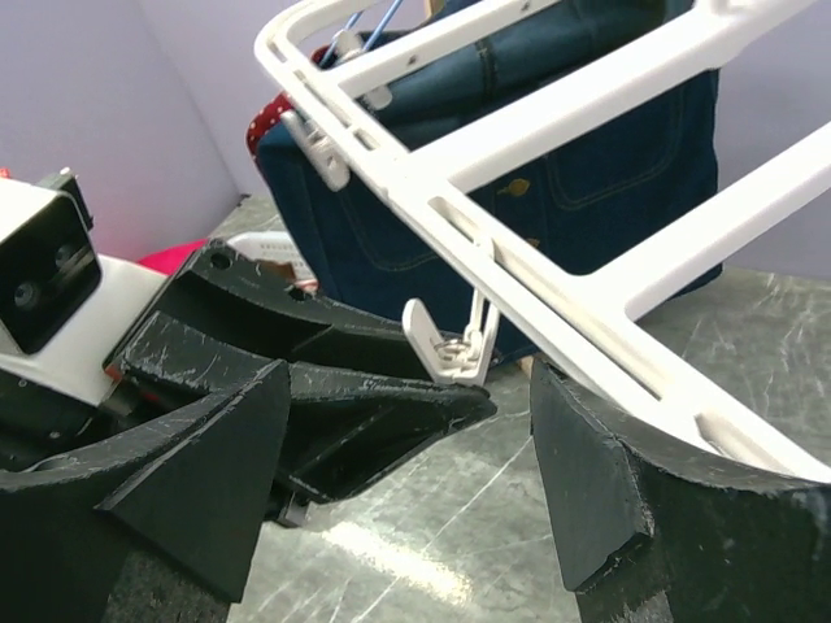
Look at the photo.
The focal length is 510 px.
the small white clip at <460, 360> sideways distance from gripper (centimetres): right: 2
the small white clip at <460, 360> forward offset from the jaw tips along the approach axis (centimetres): 2
